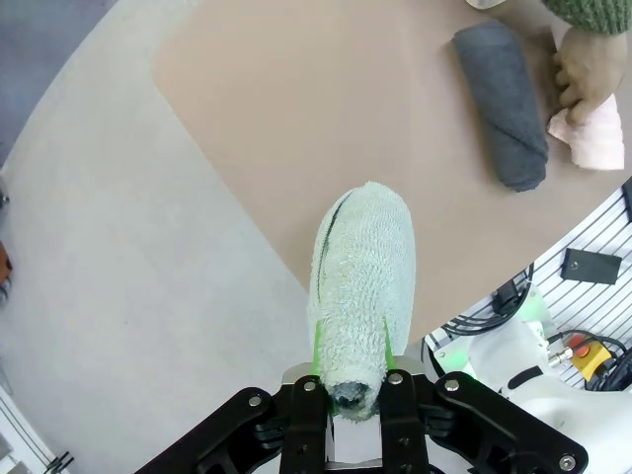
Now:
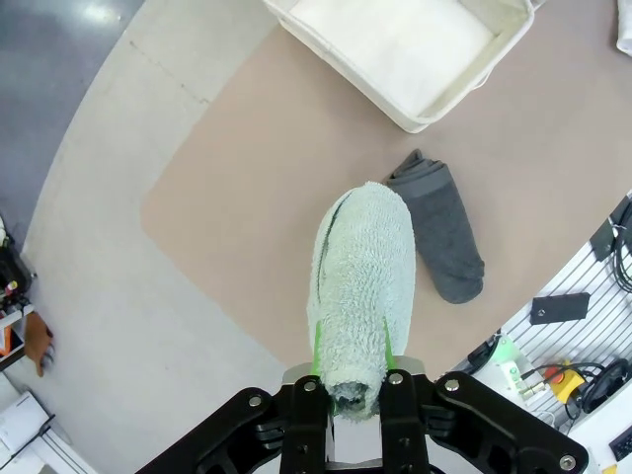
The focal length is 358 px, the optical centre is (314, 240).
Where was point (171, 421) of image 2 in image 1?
[119, 381]
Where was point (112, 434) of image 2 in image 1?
[54, 388]
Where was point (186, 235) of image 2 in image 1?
[199, 78]
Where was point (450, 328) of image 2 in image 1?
[498, 236]
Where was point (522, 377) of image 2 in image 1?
[549, 341]
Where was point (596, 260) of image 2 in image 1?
[628, 222]
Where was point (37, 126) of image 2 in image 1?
[46, 44]
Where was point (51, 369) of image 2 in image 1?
[4, 306]
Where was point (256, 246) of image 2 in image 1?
[283, 95]
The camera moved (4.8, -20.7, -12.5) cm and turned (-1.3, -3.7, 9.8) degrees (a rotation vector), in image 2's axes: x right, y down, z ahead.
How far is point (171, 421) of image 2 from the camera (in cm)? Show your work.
Same point in image 1: (119, 381)
Lens distortion: too large to triangulate
Depth by eye ≈ 197.7 cm
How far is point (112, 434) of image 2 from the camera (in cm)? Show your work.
Same point in image 1: (54, 388)
Lens distortion: too large to triangulate
Depth by eye ≈ 221.5 cm
